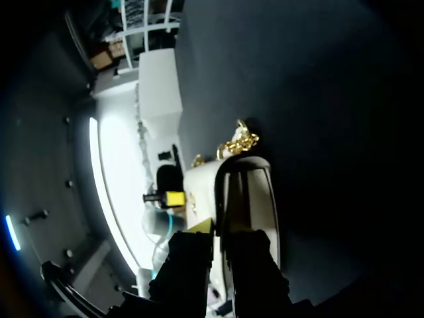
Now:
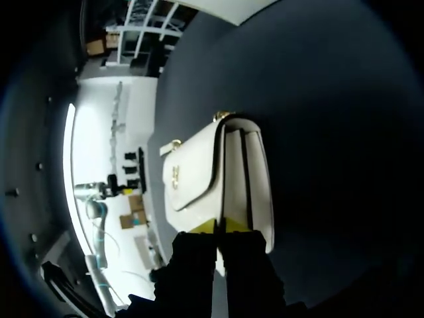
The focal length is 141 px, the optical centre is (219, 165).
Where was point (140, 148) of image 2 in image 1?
[173, 144]
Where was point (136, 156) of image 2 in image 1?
[171, 154]
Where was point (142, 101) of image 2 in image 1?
[157, 75]
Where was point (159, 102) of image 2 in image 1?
[183, 65]
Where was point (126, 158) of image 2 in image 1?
[160, 158]
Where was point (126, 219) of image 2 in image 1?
hidden
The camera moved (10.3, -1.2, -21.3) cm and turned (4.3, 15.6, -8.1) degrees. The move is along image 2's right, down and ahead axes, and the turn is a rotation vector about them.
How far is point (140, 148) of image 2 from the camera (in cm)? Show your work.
Same point in image 1: (173, 144)
Lens distortion: too large to triangulate
Depth ≈ 181.6 cm
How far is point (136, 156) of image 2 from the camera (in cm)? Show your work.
Same point in image 1: (171, 154)
Lens distortion: too large to triangulate
Depth ≈ 192.2 cm
